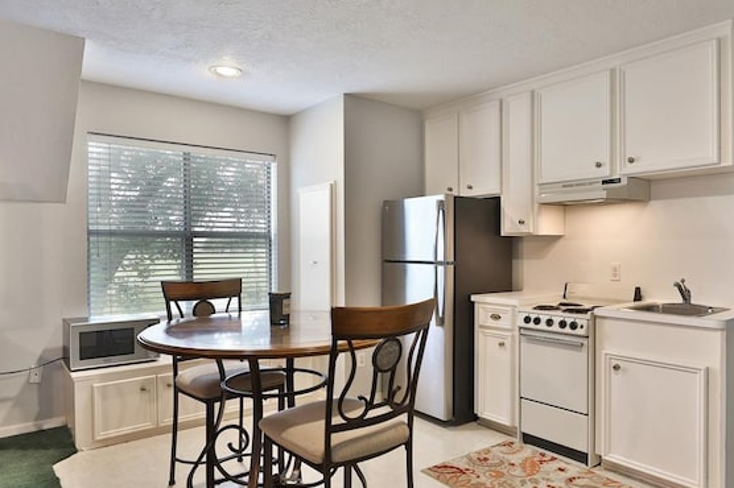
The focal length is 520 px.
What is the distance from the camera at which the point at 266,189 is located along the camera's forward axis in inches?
179

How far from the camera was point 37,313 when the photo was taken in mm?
3503

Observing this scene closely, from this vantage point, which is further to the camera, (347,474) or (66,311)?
(66,311)

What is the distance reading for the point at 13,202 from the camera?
341 centimetres

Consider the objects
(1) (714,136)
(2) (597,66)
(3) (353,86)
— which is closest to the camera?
(1) (714,136)

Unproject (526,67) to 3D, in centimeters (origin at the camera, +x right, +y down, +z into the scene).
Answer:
(102, -112, 332)

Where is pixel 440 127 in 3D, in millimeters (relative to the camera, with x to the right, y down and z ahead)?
(596, -944, 4223)

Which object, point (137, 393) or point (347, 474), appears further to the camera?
point (137, 393)

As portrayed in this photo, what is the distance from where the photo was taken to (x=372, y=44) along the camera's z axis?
296 cm

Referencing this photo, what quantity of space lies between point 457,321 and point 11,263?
2.92 metres

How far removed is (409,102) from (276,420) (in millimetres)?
2859

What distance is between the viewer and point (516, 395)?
3272 millimetres

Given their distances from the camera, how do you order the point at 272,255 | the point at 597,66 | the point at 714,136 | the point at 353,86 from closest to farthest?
the point at 714,136
the point at 597,66
the point at 353,86
the point at 272,255

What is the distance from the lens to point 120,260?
3.88m

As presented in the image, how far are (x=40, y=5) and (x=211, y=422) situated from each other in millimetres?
2098

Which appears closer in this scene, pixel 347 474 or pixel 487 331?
pixel 347 474

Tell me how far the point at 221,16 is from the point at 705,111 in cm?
251

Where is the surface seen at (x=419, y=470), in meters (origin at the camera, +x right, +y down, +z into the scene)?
(0.29, 1.25, 2.84)

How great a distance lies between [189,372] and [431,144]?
2.62m

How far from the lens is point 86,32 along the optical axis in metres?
2.84

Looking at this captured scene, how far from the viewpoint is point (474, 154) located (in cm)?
393

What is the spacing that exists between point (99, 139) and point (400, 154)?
2198 mm

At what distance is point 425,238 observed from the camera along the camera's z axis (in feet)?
11.9
